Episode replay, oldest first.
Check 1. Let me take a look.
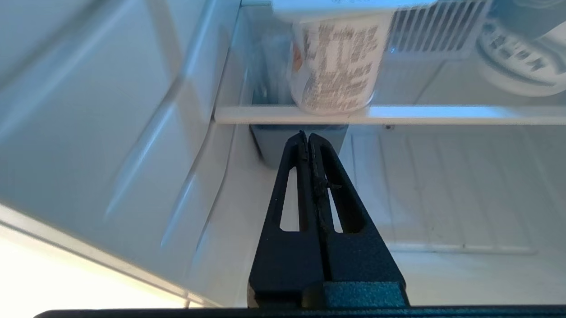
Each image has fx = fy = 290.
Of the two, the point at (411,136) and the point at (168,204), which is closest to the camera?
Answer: The point at (168,204).
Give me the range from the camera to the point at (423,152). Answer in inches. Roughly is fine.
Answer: 12 inches.
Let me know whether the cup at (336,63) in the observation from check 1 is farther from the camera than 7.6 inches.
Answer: No.
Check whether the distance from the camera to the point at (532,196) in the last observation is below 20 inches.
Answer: Yes.
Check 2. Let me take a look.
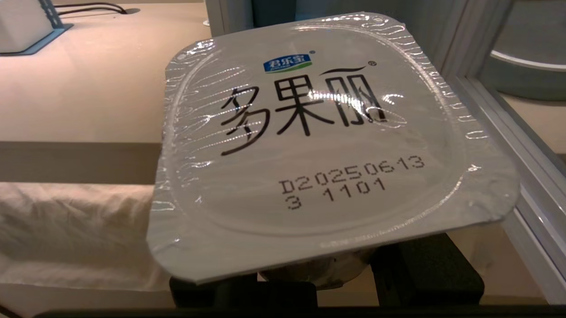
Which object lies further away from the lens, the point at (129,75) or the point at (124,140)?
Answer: The point at (129,75).
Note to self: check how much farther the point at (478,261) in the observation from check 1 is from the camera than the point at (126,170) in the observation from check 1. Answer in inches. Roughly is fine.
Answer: 6 inches.
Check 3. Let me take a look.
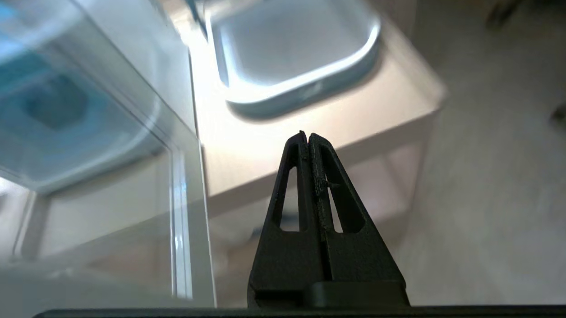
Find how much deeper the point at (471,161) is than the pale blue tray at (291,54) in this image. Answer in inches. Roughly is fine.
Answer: 26 inches.
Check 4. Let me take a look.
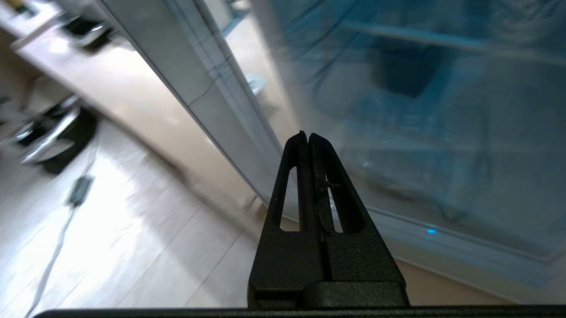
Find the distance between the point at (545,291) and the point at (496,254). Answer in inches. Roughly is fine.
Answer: 2 inches.
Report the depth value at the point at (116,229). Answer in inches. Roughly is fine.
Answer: 70 inches.
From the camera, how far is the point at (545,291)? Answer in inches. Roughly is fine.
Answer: 12 inches.
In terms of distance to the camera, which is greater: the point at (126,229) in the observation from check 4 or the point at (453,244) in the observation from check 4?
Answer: The point at (126,229) in the observation from check 4.
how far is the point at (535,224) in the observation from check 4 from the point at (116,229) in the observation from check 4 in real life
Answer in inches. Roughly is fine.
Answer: 79 inches.
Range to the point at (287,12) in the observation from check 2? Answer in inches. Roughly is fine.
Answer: 22 inches.
